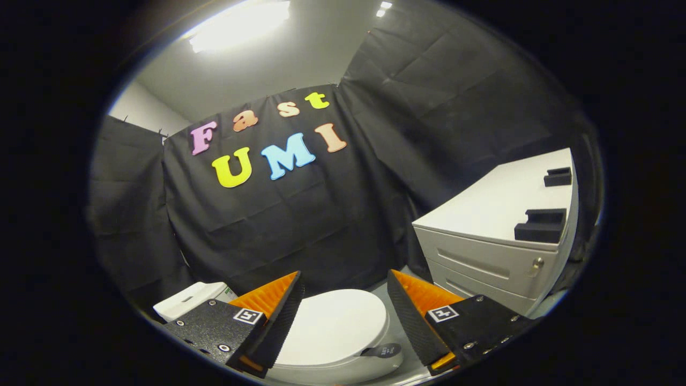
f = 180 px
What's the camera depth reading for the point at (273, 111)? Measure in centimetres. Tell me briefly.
Relative to the camera, the point at (273, 111) sits at a depth of 132.8 centimetres.

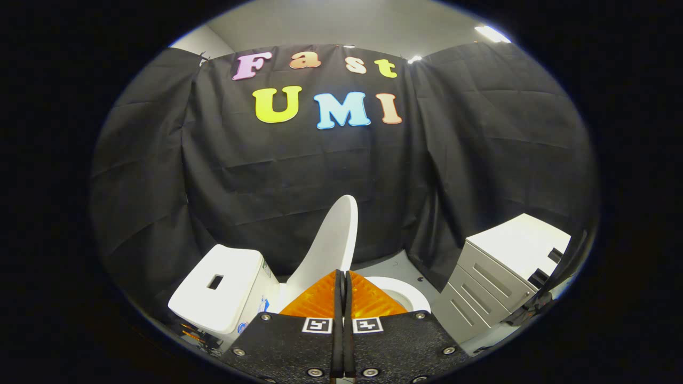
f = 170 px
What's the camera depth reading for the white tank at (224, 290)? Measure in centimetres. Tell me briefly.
Relative to the camera, the white tank at (224, 290) sits at a depth of 27.5 centimetres.

